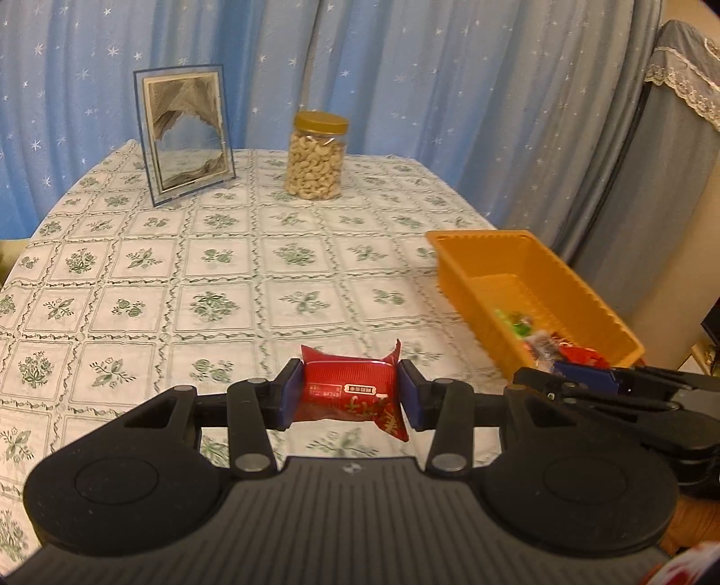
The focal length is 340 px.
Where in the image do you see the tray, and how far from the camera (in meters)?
(477,235), 0.434 meters

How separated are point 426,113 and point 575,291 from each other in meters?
0.624

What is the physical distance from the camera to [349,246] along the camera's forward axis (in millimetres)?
462

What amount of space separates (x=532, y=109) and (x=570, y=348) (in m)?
0.937

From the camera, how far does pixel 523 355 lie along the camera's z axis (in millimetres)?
268

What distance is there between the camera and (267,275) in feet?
1.272

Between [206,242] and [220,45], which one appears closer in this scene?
[206,242]

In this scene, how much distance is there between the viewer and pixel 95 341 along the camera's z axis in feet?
0.857

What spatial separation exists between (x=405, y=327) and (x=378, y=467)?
1.010 feet

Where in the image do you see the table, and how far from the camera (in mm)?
(225, 270), 381 mm

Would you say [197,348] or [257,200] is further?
[257,200]

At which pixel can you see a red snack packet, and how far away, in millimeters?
[344, 389], 133 millimeters

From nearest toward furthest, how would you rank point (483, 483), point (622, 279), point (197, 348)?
point (483, 483) < point (197, 348) < point (622, 279)

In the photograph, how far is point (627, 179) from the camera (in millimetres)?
894

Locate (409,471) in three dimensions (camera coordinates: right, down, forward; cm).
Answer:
(1.1, 3.7, 5.8)

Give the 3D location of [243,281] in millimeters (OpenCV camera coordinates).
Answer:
(-123, -5, 373)

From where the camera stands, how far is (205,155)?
496mm

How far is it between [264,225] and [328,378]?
1.216 ft

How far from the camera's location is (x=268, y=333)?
0.323 metres

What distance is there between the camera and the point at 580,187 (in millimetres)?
1103
